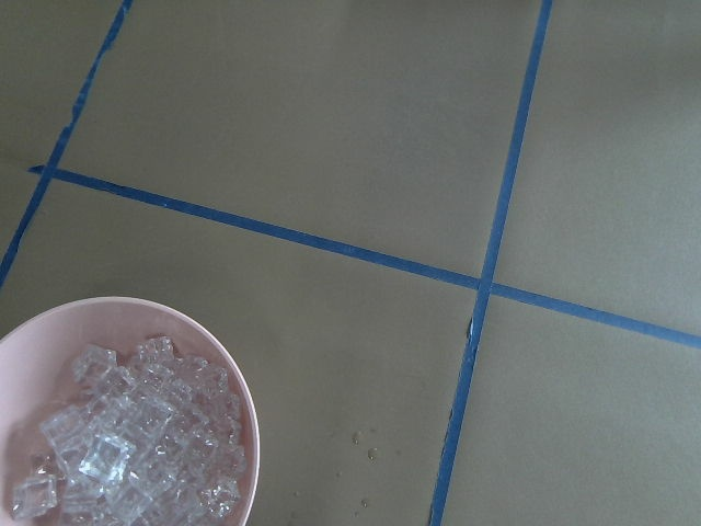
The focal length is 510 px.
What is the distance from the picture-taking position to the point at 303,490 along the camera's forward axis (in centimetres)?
39.4

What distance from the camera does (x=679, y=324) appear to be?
425 mm

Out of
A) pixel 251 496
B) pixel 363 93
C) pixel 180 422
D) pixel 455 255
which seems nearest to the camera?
pixel 251 496

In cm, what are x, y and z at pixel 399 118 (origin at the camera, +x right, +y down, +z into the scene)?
(4.4, -13.2, 47.1)

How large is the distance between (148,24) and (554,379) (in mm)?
499

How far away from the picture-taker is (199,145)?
0.47 m

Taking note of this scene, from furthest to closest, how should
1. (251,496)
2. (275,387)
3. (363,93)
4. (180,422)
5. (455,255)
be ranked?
1. (363,93)
2. (455,255)
3. (275,387)
4. (180,422)
5. (251,496)

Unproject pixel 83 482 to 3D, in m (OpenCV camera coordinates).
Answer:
(-0.185, 0.152, 0.348)

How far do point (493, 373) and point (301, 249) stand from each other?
0.19 metres

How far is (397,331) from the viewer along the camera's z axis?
0.42 metres

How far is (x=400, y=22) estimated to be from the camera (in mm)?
496

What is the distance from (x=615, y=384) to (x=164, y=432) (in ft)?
1.16

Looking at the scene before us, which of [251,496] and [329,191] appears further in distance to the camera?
[329,191]

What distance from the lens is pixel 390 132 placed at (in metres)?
0.47

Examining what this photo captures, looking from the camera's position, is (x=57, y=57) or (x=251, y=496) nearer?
(x=251, y=496)

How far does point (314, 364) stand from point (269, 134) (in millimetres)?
213

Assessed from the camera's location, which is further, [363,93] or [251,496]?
[363,93]

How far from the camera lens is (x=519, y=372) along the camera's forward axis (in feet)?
1.36

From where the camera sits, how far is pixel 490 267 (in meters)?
0.44

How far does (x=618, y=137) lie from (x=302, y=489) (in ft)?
1.35

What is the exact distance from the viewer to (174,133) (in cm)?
46.7

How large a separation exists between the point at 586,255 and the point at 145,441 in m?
0.38

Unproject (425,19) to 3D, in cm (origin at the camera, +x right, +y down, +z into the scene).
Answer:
(7.2, -23.8, 49.7)
